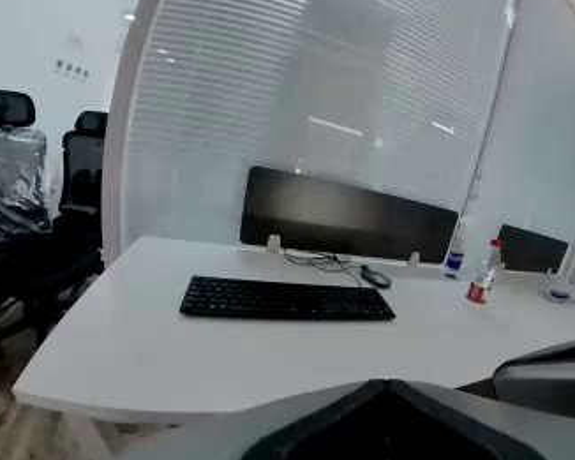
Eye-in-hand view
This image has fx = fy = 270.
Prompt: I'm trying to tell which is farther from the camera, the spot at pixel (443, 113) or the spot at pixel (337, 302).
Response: the spot at pixel (443, 113)

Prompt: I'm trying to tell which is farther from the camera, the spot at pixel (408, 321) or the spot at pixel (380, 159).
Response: the spot at pixel (380, 159)

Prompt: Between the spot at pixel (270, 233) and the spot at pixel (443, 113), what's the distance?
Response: about 76.7 cm

